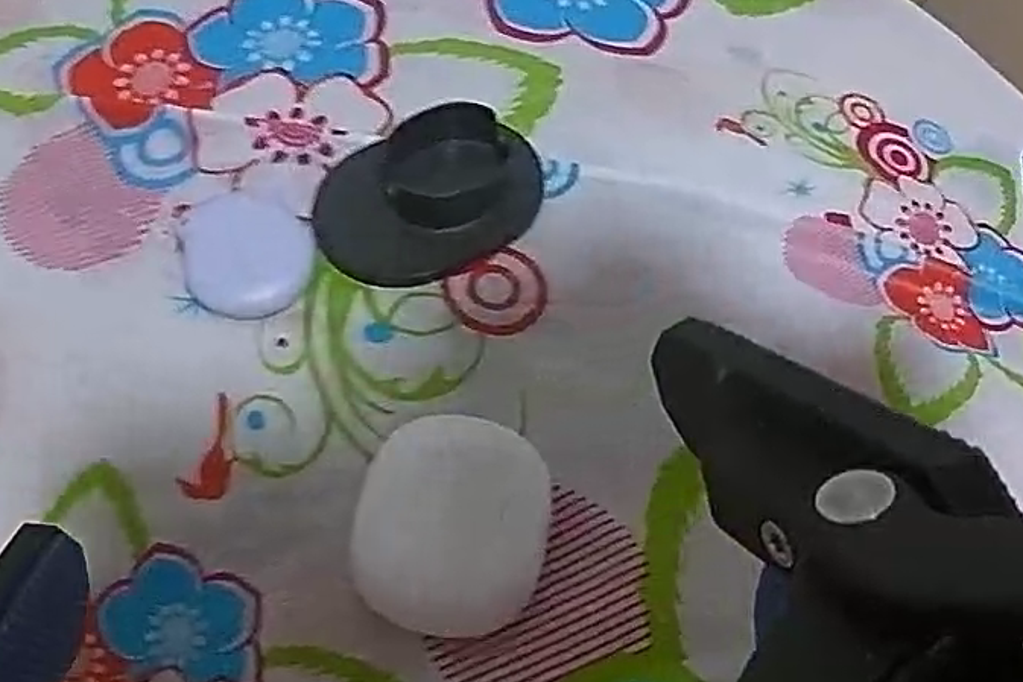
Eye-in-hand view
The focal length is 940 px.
A caption banner slides in from one edge of the photo. From which edge, bottom or top, must it come to cover the white round puck before the black round lid? Format: JSON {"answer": "bottom"}
Suppose you tipped the photo onto its side so its top edge faced right. Which of the white round puck or the black round lid would sit nearer the left edge? Format: JSON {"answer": "the white round puck"}
